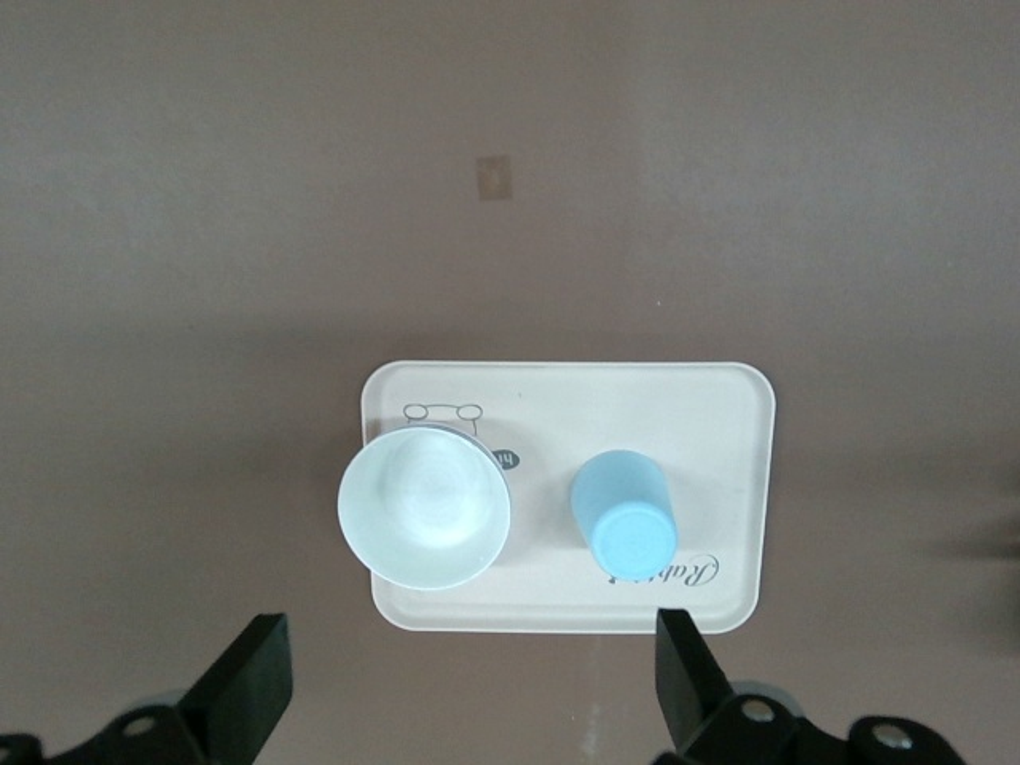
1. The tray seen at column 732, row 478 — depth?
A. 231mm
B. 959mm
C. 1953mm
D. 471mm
D.
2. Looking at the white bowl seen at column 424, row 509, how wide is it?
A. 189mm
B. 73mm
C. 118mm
C.
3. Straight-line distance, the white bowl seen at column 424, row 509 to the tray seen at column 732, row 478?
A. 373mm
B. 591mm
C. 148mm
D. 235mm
D.
